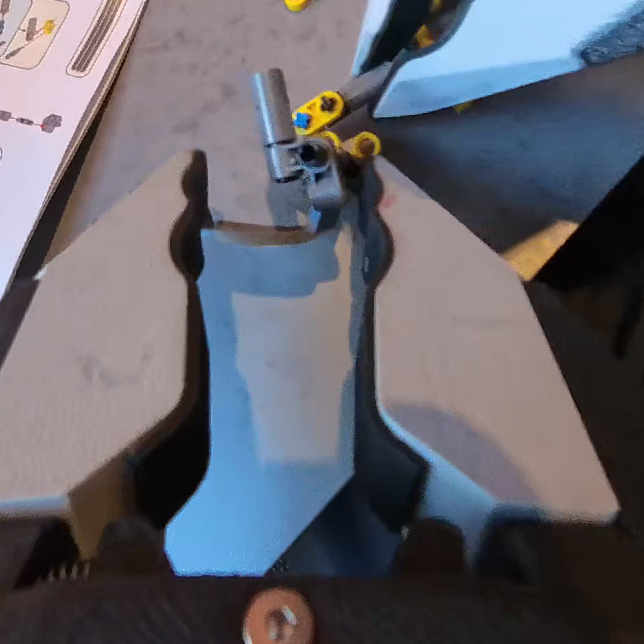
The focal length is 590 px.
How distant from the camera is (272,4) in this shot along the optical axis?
7.00 inches

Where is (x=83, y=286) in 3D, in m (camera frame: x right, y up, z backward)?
(-0.037, 0.006, -0.090)

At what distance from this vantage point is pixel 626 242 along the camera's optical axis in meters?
0.293

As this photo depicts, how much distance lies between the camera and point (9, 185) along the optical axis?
17.5 centimetres

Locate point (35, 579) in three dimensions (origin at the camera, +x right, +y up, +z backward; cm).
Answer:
(-2.9, -2.4, -6.2)

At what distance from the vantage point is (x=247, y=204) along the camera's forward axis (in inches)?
6.98

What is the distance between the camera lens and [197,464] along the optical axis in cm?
8.0

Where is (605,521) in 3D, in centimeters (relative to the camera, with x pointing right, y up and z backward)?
(2.9, -1.9, -6.8)

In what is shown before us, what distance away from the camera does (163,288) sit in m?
0.090

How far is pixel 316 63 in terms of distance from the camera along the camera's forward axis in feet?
0.575

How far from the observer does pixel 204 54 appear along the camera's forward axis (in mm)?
181

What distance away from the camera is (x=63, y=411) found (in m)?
0.074
